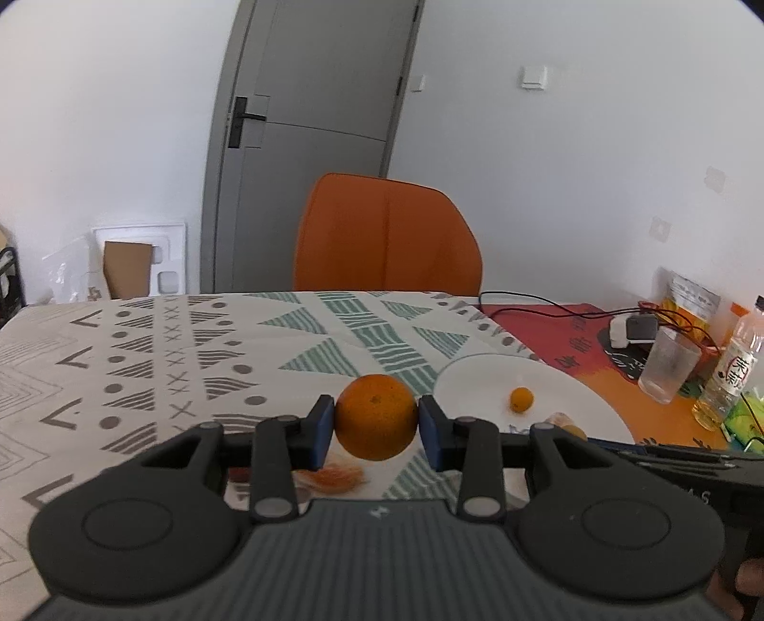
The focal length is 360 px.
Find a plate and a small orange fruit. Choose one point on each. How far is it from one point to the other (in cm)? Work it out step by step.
Plate: at (476, 384), depth ≈ 32.9 cm
Small orange fruit: at (375, 410), depth ≈ 12.8 cm
Gap across the image ≈ 9.9 cm
Depth gap = 32.9 - 12.8 = 20.1 cm
Straight-line distance = sqrt(gap across the image^2 + depth gap^2) = sqrt(9.9^2 + 20.1^2) = 22.4 cm
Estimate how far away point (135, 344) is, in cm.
30.0
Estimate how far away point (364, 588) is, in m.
0.041
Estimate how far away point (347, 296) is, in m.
0.509
